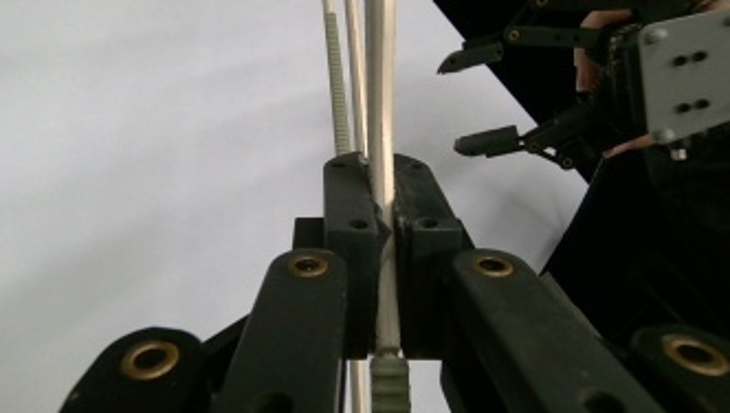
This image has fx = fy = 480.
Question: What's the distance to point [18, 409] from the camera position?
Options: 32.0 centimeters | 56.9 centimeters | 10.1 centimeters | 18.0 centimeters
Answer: 18.0 centimeters

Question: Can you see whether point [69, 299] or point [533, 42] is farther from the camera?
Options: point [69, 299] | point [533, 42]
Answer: point [533, 42]

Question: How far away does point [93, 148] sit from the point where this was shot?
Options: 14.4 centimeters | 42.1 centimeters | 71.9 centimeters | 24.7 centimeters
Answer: 24.7 centimeters

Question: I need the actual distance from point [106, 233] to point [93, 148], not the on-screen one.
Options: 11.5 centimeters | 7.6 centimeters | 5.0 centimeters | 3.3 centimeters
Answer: 5.0 centimeters

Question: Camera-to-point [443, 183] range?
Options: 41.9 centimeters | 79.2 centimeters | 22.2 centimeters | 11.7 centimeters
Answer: 41.9 centimeters

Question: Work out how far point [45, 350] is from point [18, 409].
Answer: 2.3 centimeters

